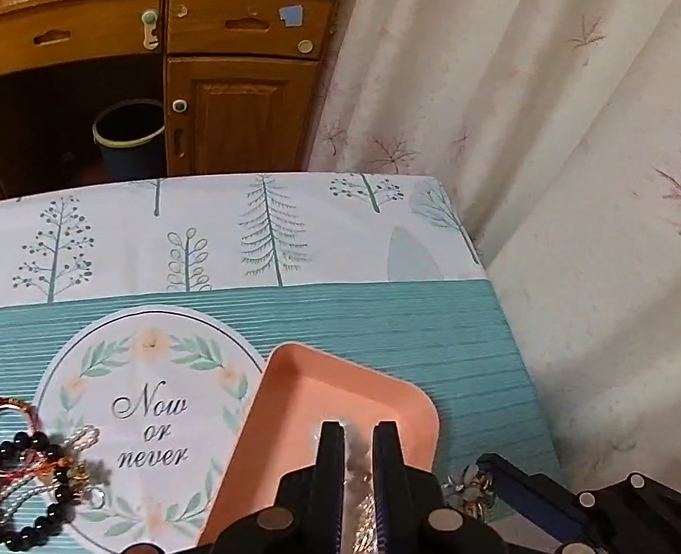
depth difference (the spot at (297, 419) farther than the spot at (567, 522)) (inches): 7.2
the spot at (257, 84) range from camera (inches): 34.8
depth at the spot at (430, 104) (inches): 22.8
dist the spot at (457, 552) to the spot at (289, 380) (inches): 10.4
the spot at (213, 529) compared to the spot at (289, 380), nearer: spot at (213, 529)
